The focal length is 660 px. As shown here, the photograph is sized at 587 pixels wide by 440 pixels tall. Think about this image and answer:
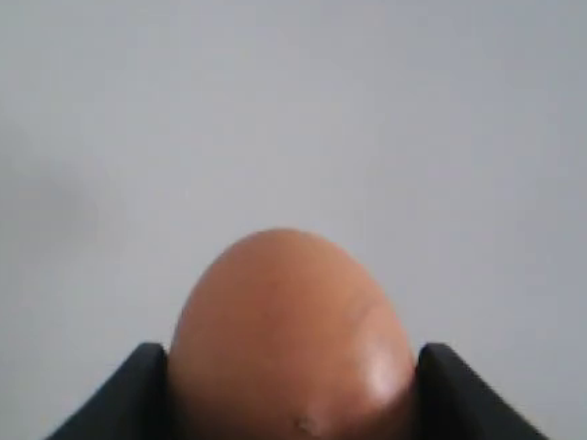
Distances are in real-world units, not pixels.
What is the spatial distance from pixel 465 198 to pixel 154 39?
0.836 feet

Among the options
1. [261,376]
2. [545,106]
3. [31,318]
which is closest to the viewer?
[261,376]

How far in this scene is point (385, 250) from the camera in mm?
508

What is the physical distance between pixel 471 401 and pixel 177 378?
44 millimetres

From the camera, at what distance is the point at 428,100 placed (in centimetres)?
47.2

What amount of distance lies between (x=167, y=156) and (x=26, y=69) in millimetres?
119

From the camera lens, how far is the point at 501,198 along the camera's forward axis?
0.49 meters

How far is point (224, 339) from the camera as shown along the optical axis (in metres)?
0.10

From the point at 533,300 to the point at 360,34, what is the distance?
242 mm

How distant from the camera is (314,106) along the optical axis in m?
0.48

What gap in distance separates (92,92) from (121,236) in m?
0.12

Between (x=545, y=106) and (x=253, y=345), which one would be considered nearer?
(x=253, y=345)

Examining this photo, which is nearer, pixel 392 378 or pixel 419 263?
pixel 392 378

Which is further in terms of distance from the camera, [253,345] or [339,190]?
[339,190]

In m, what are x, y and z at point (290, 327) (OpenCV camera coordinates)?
(0.000, 0.016, 0.096)

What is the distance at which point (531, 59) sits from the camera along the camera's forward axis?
1.500ft

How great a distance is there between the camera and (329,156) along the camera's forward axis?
491 millimetres

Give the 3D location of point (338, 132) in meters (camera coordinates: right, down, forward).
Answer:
(0.033, -0.064, 0.486)

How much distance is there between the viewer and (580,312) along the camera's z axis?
1.682ft

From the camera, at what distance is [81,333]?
1.899ft

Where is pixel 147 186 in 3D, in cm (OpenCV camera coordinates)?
(-11.7, -2.7, 53.4)

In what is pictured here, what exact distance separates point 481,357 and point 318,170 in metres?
0.20

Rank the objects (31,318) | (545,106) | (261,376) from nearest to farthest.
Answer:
(261,376)
(545,106)
(31,318)
